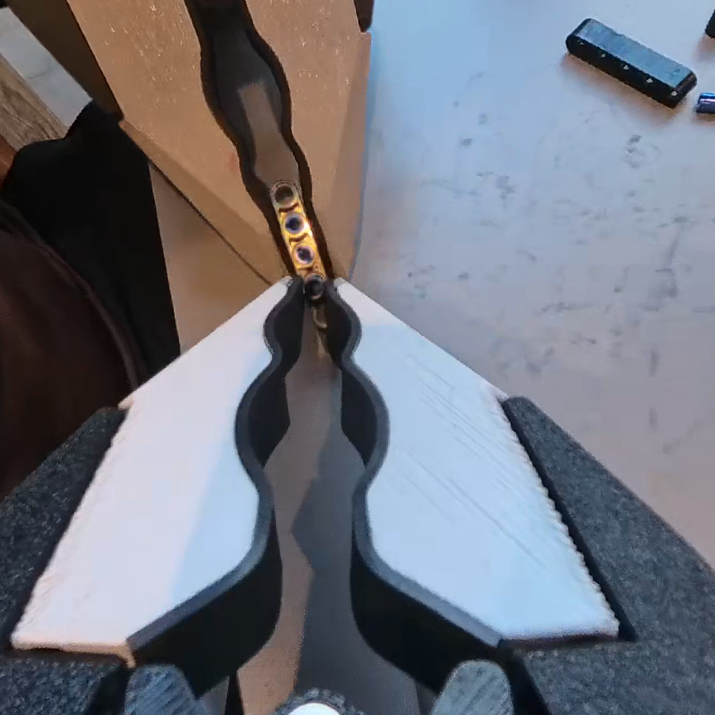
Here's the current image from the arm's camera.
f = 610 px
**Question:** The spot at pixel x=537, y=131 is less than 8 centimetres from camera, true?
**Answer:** no

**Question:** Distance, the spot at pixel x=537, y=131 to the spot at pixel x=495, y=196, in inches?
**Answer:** Somewhere around 1.0 inches.

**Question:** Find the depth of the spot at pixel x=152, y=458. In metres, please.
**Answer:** 0.084 metres from the camera.

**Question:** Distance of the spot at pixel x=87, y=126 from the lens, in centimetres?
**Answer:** Its depth is about 36.3 centimetres.

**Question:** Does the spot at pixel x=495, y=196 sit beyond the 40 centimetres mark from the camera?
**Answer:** no

